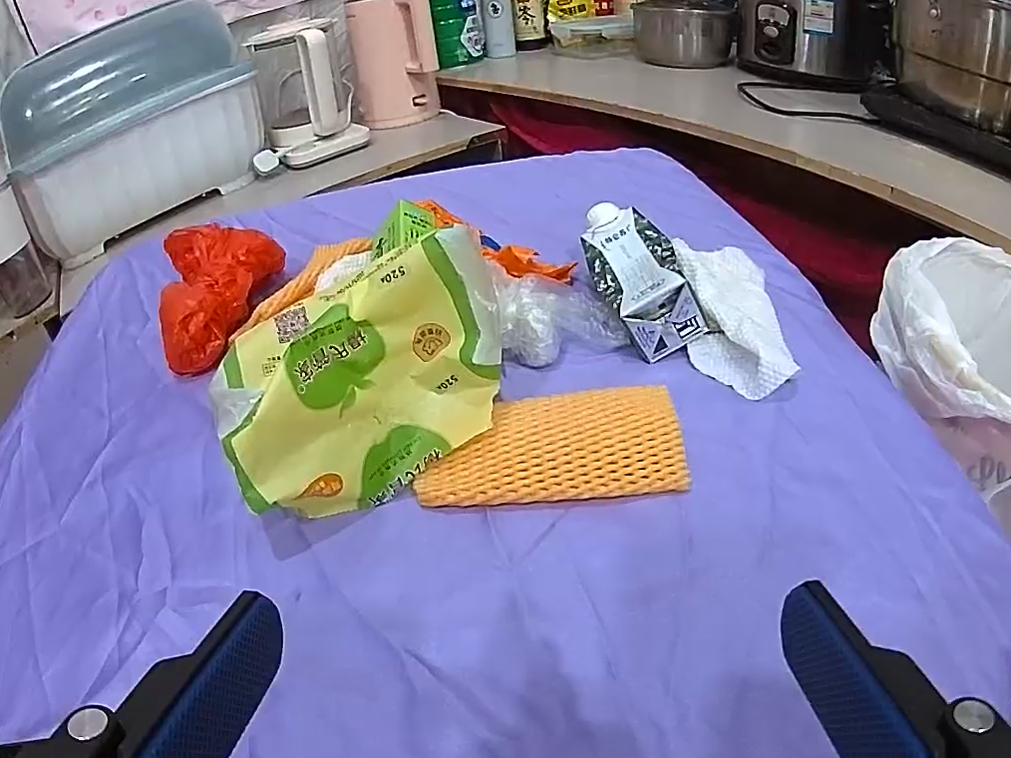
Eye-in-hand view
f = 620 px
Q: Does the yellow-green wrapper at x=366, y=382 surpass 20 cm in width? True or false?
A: false
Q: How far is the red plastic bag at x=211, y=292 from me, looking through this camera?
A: About 39.8 cm from the camera.
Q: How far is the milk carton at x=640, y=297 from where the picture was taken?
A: Roughly 36.0 cm.
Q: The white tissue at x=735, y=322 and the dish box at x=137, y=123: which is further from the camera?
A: It's the dish box.
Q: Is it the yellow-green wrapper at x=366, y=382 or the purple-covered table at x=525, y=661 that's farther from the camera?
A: I think the yellow-green wrapper.
